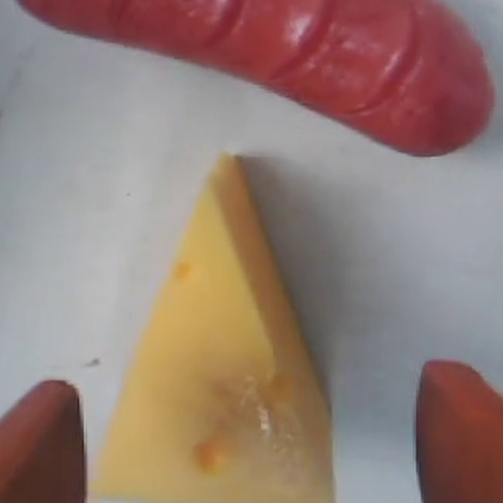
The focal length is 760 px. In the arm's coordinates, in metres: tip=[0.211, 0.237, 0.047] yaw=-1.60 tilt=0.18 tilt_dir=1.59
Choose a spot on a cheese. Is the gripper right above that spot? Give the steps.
Cheese: pixel (222, 418)
Spot straight below the gripper: (284, 328)
Gap right in the image ≈ -0.010 m
Gap up in the image ≈ -0.017 m
Image right, in the arm's axes = (cos(yaw), sin(yaw)) = (cos(-1.60), sin(-1.60)) = (-0.029, -1.000)
Image up, in the arm's axes = (-sin(yaw), cos(yaw)) = (1.000, -0.029)
Move = gap right × image right + gap up × image up = -0.010 × (-0.029, -1.000) + (-0.017) × (1.000, -0.029) = (-0.017, 0.010) m
Goal = tip + move = (0.211, 0.237) + (-0.017, 0.010) = (0.194, 0.247) m
Distance to move = √((-0.017)² + 0.010²) = 0.01972 m
Lined up (within 0.02 m)? 0.01972 < 0.02, so yes
